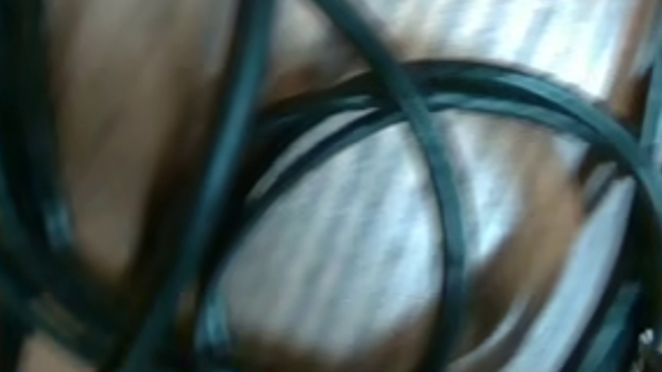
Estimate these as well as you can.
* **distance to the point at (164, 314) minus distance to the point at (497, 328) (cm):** -4
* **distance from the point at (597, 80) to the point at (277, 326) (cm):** 9
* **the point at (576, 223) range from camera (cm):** 17
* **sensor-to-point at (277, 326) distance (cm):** 16
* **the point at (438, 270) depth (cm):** 17
